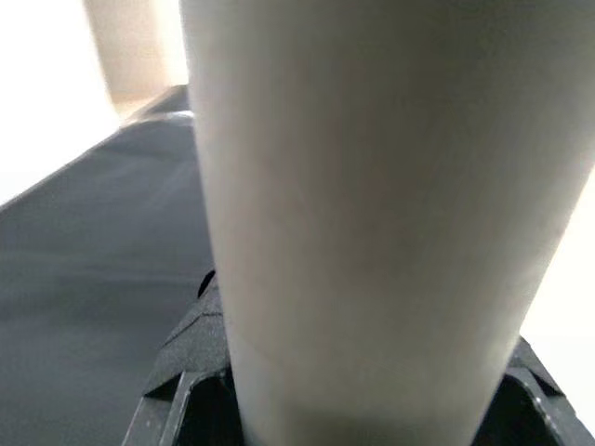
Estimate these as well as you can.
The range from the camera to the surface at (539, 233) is 4.7 centimetres.
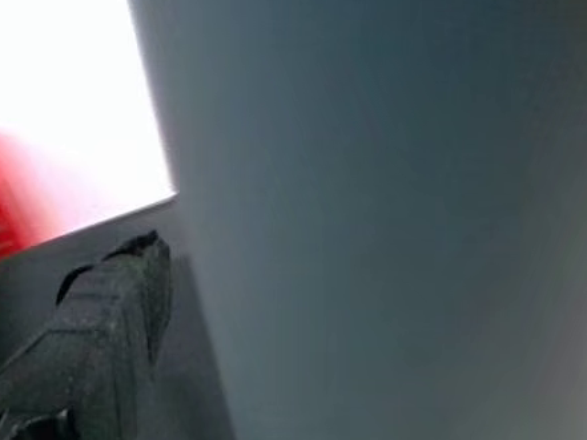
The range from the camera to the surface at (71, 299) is 7.7 centimetres.
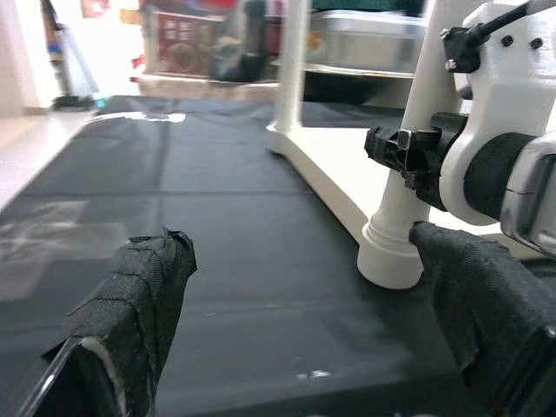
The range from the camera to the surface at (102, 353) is 5.8 centimetres.
